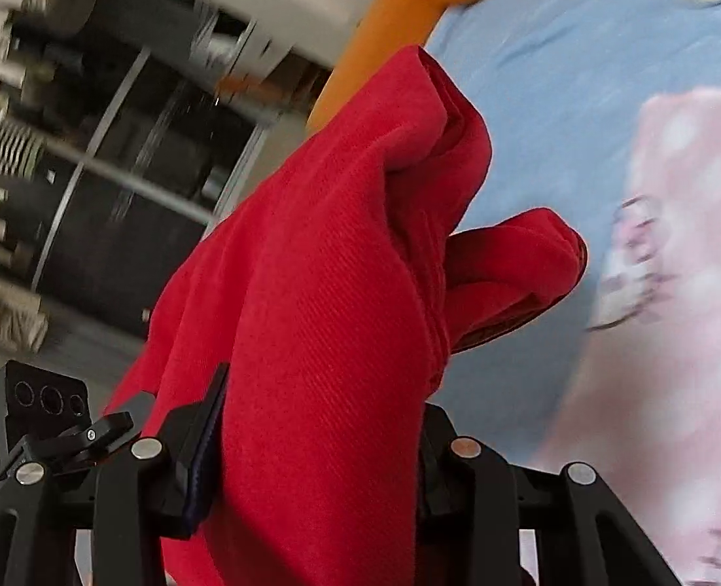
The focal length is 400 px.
### Say the depth of pixel (317, 453). [meters]
That's 0.071 meters.

### From where this photo was taken, how far away is pixel (42, 88)? [meters]
About 1.641 meters.

### Does pixel (567, 103) or pixel (381, 351) sit farther from the camera?
That's pixel (567, 103).

### Determine whether pixel (136, 336) is located at a distance greater than 5.3 meters from the camera. (yes/no)
no

